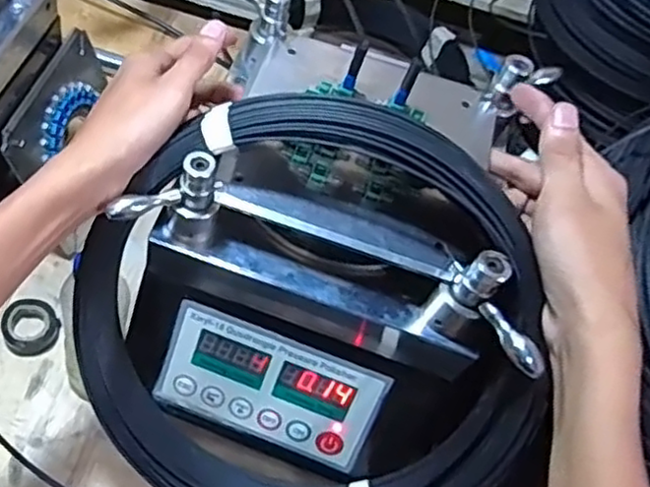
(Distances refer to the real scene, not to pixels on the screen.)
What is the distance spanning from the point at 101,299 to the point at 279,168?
153 millimetres

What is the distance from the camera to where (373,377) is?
490mm

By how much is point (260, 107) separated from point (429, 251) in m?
0.14

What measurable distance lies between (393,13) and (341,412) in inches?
26.36

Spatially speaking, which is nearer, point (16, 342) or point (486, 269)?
point (486, 269)

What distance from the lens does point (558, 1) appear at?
671 millimetres

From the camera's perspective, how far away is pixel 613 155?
1.753 feet

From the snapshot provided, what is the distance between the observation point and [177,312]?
18.98 inches

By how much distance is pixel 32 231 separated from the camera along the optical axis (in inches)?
14.21

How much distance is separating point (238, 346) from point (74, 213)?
0.17 metres

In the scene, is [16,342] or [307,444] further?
[16,342]

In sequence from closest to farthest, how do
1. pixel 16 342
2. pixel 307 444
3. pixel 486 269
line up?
pixel 486 269 → pixel 307 444 → pixel 16 342

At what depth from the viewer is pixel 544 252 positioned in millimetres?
416

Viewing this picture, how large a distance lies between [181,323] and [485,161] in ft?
0.78

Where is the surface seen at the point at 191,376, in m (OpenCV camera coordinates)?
(-0.102, 0.098, 0.501)

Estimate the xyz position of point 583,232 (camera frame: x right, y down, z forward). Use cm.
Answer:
(13.2, -0.7, 41.2)

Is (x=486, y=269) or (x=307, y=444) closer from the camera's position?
(x=486, y=269)

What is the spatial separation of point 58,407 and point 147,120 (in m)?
0.33

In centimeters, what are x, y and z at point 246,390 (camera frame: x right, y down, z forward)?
(-6.1, 10.6, 50.3)

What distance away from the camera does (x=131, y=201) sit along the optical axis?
1.328 ft

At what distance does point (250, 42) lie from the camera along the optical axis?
21.03 inches

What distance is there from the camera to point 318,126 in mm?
408

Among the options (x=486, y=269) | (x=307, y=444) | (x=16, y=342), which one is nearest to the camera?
(x=486, y=269)
